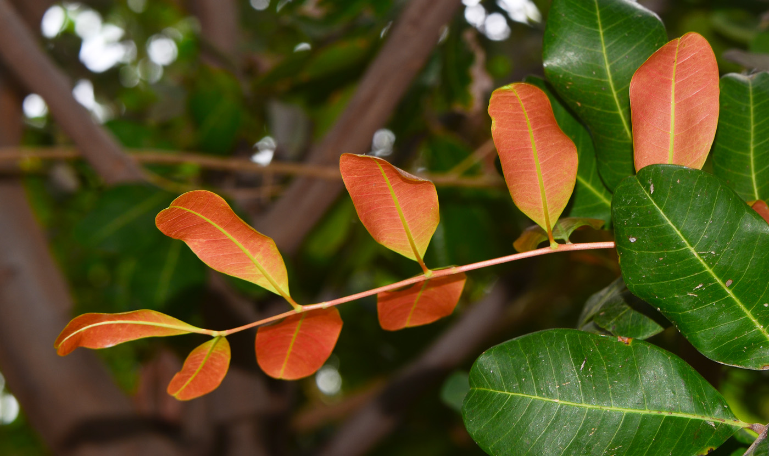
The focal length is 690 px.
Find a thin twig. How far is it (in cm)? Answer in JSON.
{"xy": [424, 277], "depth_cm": 16.8}
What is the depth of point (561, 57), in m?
0.186
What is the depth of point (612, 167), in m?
0.189
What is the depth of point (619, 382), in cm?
15.9
